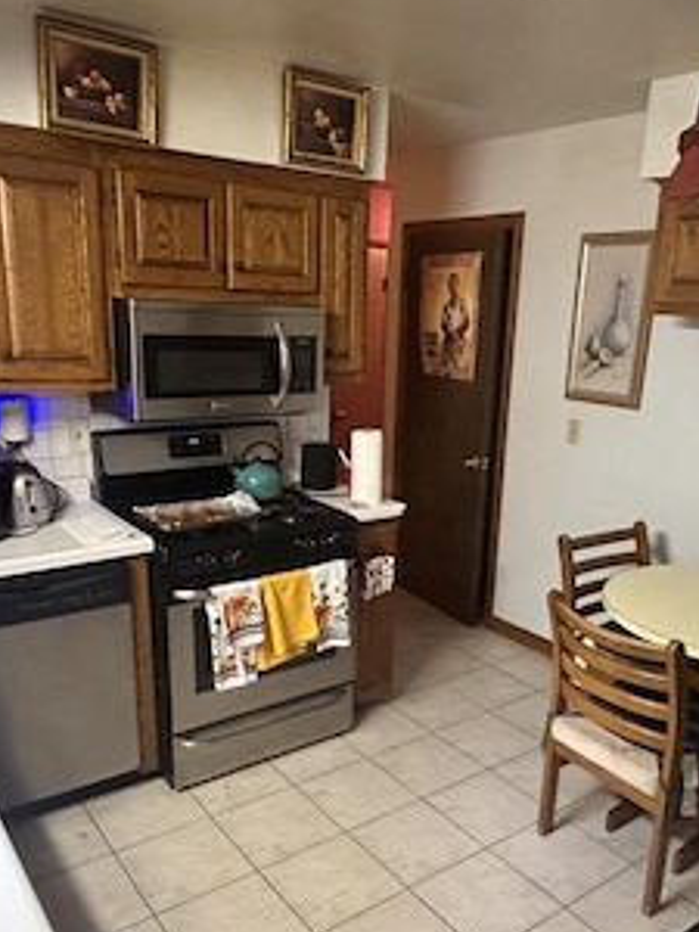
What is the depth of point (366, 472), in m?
3.020
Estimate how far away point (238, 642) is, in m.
2.600
